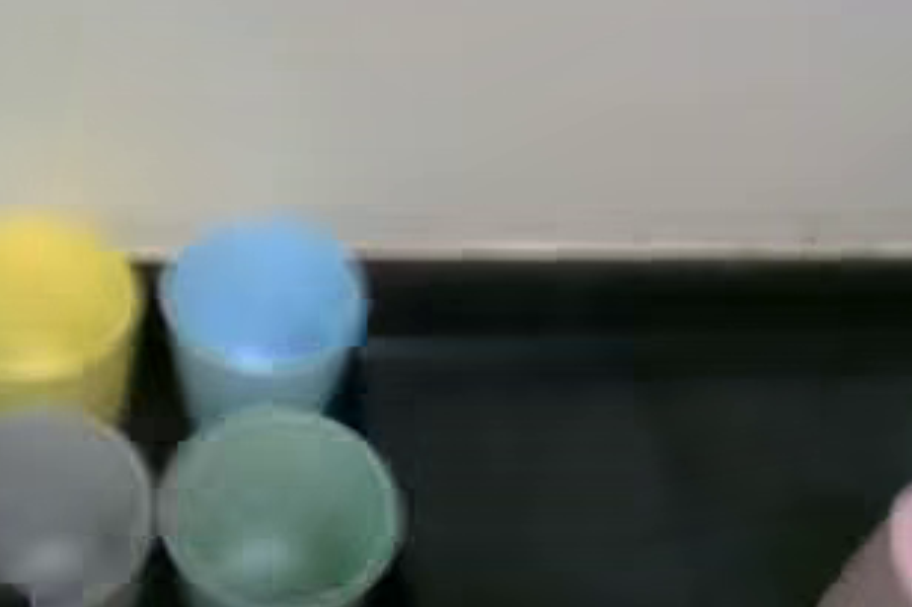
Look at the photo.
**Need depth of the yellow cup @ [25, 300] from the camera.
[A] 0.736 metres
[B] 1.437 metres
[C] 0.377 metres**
C

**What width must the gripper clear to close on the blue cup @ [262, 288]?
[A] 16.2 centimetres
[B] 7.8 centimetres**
B

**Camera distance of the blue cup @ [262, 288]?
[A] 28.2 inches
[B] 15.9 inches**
B

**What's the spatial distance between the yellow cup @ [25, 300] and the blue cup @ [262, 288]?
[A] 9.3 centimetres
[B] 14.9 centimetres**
A

